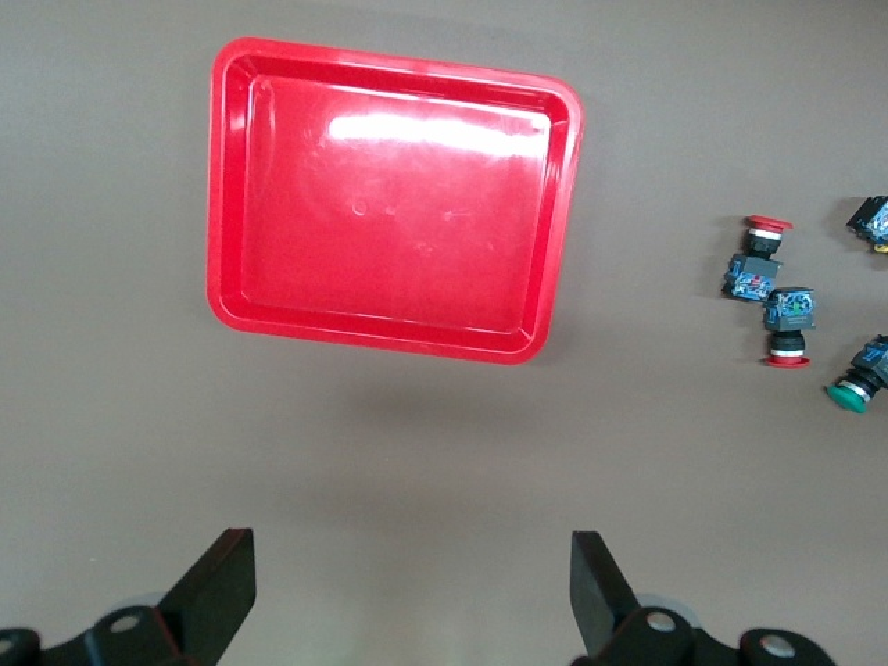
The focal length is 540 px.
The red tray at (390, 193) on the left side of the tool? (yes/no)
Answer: Yes.
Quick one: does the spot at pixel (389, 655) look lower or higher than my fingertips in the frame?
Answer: Lower.
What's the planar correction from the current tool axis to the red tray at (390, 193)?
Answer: Left: 1.8 in, up: 6.7 in.
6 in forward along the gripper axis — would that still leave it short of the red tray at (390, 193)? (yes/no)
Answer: Yes.
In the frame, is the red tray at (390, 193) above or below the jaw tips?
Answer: Above.
